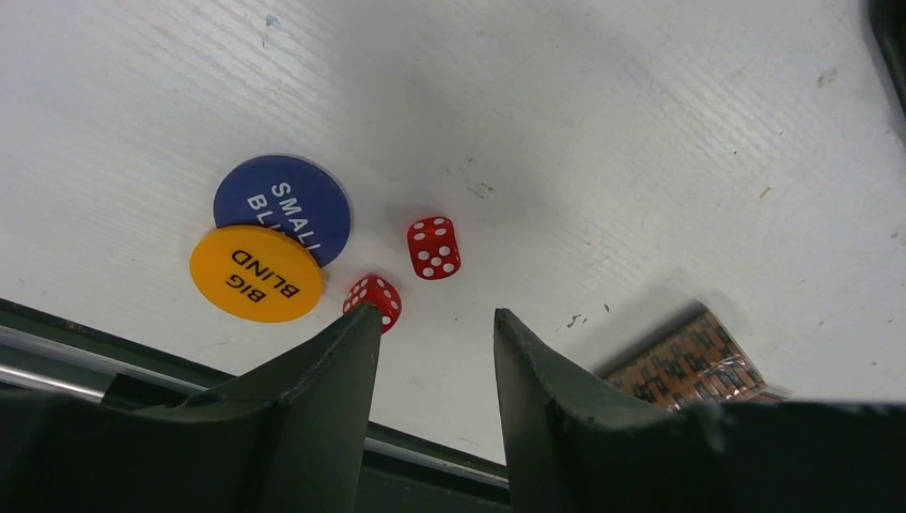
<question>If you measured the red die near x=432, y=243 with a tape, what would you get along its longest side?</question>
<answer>2.4 cm</answer>
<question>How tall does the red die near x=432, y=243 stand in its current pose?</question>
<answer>1.6 cm</answer>
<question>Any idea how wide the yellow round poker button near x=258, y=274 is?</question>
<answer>4.7 cm</answer>
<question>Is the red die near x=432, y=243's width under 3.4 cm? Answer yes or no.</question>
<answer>yes</answer>
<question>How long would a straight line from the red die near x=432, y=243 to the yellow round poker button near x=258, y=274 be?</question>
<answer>6.7 cm</answer>
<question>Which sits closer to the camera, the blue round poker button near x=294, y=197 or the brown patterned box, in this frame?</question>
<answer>the blue round poker button</answer>
